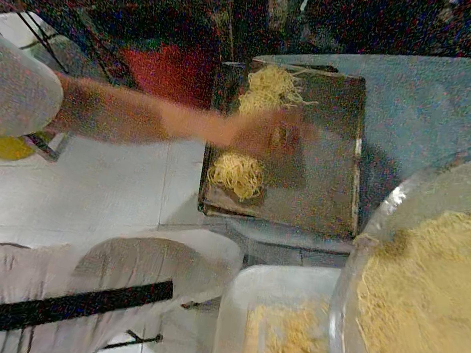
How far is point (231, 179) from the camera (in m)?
0.530
